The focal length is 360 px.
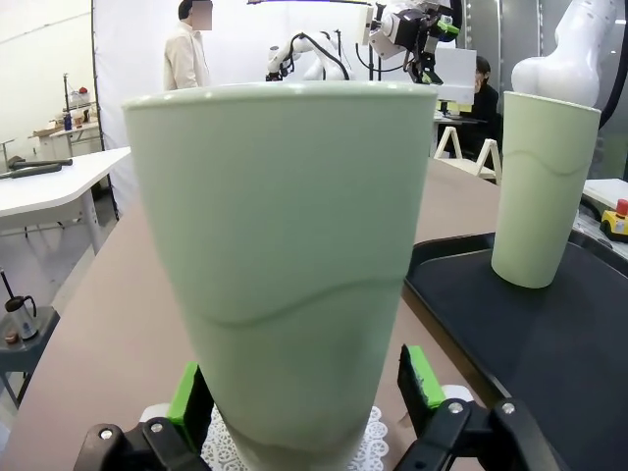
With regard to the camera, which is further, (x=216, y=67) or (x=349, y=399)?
(x=216, y=67)

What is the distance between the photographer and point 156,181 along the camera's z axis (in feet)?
0.211

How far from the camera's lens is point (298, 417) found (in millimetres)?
95

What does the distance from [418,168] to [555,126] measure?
0.692 ft

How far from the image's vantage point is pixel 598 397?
151 millimetres

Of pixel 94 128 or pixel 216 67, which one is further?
pixel 94 128

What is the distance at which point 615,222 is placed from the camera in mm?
649

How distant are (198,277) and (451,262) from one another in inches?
11.31

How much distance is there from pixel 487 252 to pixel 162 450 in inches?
13.17

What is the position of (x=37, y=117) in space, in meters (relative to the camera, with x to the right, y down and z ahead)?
(-3.382, -1.558, 3.332)

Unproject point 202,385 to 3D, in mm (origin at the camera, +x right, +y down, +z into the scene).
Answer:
(-38, 51, 117)

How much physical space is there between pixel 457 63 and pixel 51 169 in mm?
2135

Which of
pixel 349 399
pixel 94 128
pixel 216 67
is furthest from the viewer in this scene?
pixel 94 128

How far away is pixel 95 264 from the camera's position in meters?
0.331

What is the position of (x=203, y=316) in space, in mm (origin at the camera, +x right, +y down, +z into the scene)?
(-25, 18, 80)

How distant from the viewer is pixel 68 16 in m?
3.013

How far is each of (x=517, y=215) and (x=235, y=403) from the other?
25.5 cm

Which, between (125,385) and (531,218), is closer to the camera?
(125,385)

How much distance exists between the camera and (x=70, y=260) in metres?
2.316

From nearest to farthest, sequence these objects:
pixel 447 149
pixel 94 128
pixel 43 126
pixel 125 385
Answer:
pixel 125 385 < pixel 447 149 < pixel 94 128 < pixel 43 126

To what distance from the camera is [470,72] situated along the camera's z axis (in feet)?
6.090

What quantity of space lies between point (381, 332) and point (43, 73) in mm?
4982

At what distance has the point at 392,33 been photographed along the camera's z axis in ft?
1.791
